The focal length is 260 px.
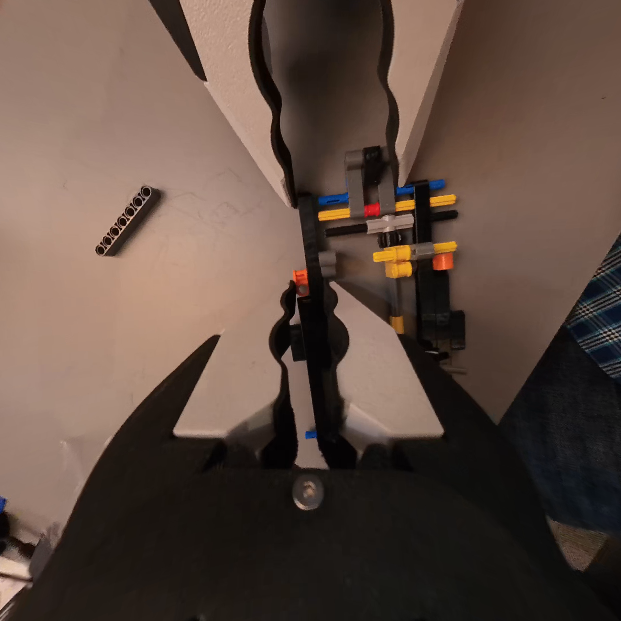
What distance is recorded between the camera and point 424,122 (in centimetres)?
10.9

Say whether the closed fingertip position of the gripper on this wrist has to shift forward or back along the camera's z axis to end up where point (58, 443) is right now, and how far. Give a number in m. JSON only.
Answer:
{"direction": "forward", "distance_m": 0.055}

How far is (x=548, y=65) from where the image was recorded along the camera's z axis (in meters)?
0.126

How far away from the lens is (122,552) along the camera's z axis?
42 mm

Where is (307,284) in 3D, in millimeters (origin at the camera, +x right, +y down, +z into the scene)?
(-2, -15, 149)

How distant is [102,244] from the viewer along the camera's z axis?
0.163 metres

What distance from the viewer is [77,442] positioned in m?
0.204

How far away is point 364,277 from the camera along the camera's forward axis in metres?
0.155

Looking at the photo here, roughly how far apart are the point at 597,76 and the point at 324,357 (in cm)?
19.4

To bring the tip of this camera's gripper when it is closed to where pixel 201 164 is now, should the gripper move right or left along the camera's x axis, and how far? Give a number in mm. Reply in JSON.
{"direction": "left", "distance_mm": 64}

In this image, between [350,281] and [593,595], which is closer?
[593,595]

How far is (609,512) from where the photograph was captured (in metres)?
0.184

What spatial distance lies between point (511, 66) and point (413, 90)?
8.0cm

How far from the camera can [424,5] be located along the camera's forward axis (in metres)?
0.078

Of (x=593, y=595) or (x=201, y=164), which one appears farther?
(x=201, y=164)

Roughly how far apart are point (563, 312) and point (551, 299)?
0.034ft

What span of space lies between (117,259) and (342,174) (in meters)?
0.153

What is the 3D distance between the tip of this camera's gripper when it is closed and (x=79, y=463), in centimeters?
23.7

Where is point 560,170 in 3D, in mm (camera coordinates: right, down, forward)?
(128, -72, 134)

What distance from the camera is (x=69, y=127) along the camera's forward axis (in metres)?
0.158

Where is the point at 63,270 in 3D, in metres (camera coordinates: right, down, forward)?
(-0.167, -0.027, 0.177)

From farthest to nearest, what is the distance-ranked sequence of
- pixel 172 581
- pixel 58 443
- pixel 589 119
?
pixel 58 443
pixel 589 119
pixel 172 581

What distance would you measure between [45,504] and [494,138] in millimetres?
416

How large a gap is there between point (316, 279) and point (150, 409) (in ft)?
0.332

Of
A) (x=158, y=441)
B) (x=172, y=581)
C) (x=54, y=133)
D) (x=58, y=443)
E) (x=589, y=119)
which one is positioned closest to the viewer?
(x=172, y=581)

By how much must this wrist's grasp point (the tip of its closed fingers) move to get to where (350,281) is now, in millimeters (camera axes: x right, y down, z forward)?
(24, -2, 5)
